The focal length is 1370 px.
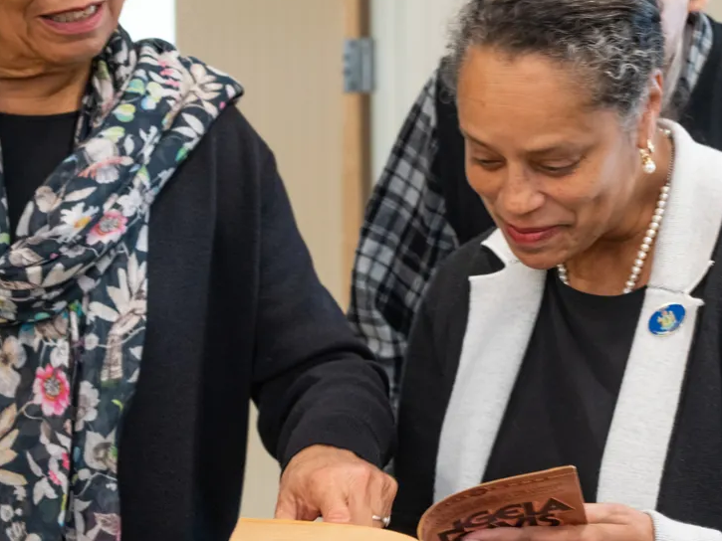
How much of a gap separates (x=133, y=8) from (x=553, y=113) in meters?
1.28

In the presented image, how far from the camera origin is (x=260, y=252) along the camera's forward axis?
1.80 metres

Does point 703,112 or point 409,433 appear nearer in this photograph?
point 409,433

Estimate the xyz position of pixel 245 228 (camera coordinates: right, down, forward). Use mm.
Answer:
(-149, -55, 1790)

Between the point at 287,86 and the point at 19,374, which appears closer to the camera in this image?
the point at 19,374

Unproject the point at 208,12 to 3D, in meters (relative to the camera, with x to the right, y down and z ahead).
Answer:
(-0.33, -0.57, 3.02)

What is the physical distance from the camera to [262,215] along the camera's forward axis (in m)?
1.81

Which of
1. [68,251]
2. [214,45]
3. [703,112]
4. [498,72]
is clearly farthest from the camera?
[214,45]

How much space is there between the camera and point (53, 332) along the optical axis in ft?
5.53

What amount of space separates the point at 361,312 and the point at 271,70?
1309mm

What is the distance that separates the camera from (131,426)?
1737 millimetres

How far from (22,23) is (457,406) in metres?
0.69

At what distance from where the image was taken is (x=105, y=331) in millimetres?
1680

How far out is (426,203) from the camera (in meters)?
2.16

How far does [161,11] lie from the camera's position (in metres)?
2.57

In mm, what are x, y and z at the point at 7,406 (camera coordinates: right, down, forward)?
(-419, 162, 1671)

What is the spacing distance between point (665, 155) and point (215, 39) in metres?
1.73

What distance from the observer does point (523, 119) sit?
4.48 ft

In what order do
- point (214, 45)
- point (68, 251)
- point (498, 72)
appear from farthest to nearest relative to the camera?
point (214, 45) → point (68, 251) → point (498, 72)

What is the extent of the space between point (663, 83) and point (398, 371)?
810 millimetres

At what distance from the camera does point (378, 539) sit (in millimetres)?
1291

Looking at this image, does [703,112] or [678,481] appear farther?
[703,112]

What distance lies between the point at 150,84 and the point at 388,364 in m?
0.65
